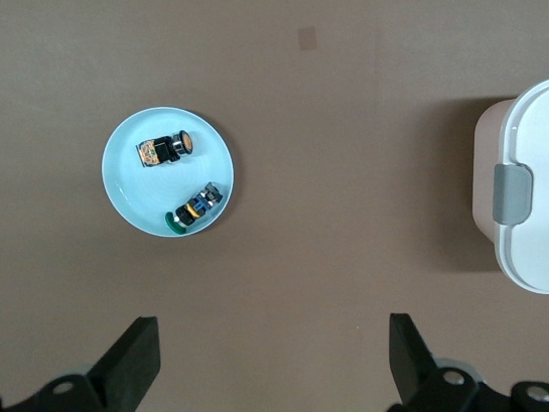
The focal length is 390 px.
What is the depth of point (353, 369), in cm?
61.2
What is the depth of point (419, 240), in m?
0.574
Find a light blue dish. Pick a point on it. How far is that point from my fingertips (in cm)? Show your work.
Where the fingertips would meet: pixel (277, 322), depth ≈ 16.4 cm
Light blue dish: pixel (142, 192), depth ≈ 57.0 cm
Forward = object depth - fingertip depth = 57.0 - 16.4 = 40.6 cm
Right of the fingertips ≈ -22.3 cm
Down from the fingertips ≈ -3.5 cm
Straight-line distance = √(forward² + right² + down²) = √(40.6² + (-22.3)² + (-3.5)²) = 46.5 cm
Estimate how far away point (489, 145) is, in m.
0.456
